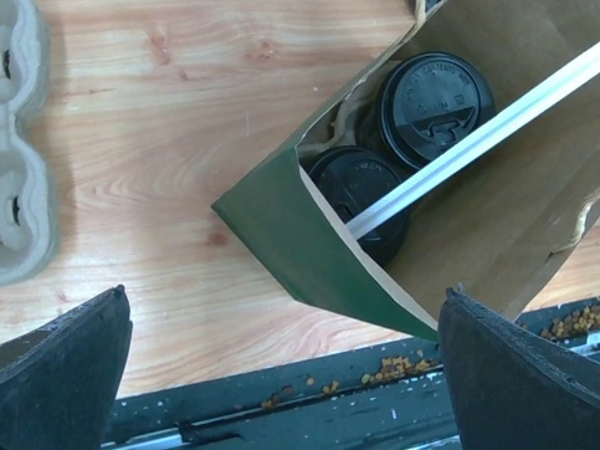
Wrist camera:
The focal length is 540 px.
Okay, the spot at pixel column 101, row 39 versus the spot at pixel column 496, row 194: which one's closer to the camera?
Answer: The spot at pixel column 496, row 194
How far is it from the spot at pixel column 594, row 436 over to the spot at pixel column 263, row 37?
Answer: 454 mm
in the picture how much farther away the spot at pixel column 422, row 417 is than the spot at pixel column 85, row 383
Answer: 382 mm
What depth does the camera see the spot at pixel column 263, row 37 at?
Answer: 478 mm
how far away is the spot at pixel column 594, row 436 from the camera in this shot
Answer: 75 mm
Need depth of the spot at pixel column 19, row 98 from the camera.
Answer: 352 mm
